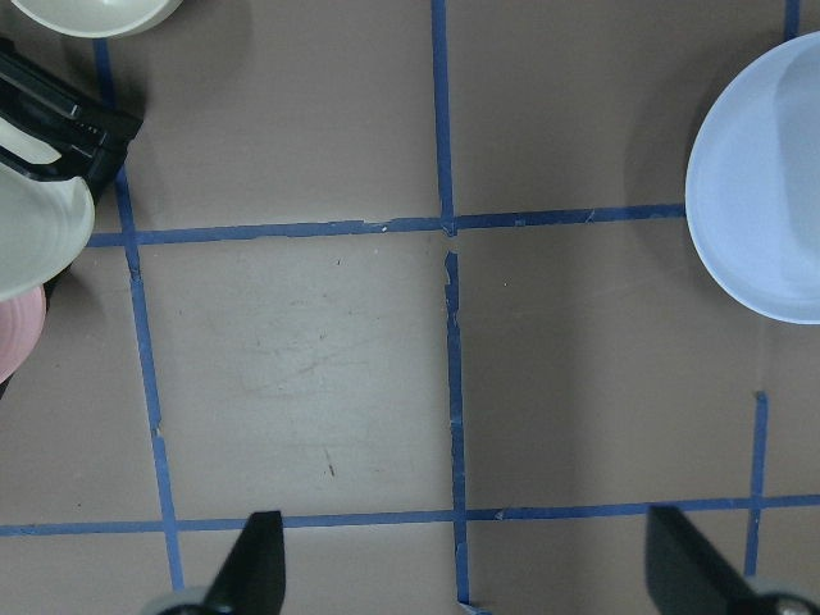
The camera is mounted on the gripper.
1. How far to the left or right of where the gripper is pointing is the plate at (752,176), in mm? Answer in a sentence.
I need to move sideways to line up with the plate at (752,176), and the move is 231 mm to the right.
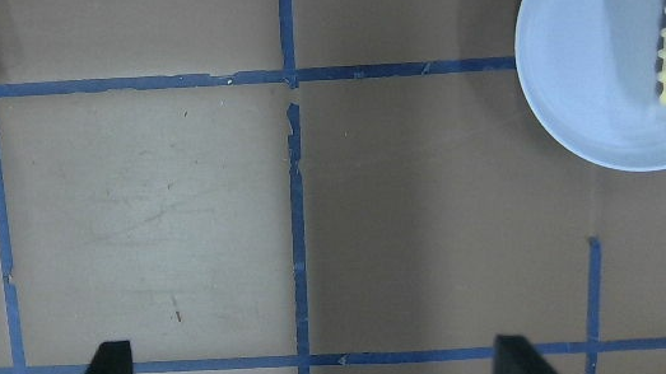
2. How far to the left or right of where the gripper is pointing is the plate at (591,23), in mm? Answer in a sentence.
I need to move sideways to line up with the plate at (591,23), and the move is 235 mm to the right.
